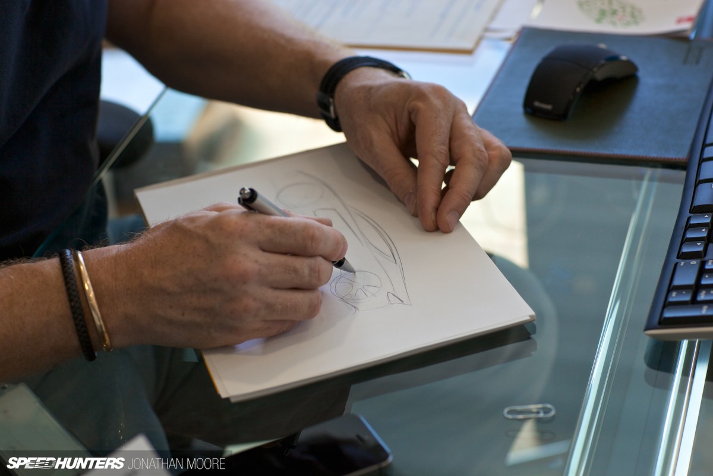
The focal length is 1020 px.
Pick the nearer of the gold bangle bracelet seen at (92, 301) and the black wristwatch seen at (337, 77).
the gold bangle bracelet
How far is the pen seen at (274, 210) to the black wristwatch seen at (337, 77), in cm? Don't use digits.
twenty-two centimetres
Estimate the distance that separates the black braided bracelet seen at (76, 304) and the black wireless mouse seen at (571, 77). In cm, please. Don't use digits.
forty-five centimetres
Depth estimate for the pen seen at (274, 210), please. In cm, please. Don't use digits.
sixty-three centimetres
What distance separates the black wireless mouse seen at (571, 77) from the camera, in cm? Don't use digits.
eighty-four centimetres
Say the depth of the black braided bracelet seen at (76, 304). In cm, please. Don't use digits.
sixty-two centimetres
